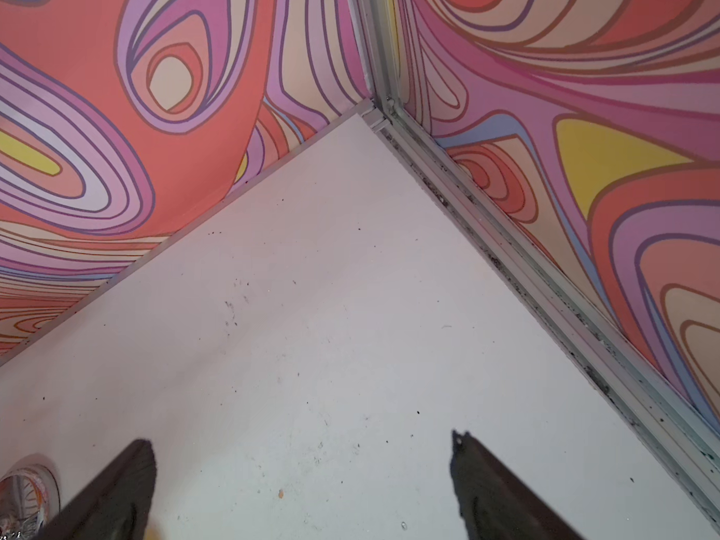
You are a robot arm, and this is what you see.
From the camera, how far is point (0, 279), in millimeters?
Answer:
456 mm
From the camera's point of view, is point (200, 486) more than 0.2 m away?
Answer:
yes
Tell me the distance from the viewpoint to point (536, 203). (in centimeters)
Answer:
41.1 cm
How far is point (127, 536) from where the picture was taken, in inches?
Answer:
2.9 in
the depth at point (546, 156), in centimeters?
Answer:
34.7 cm
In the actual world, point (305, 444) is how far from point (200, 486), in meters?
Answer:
0.138 m
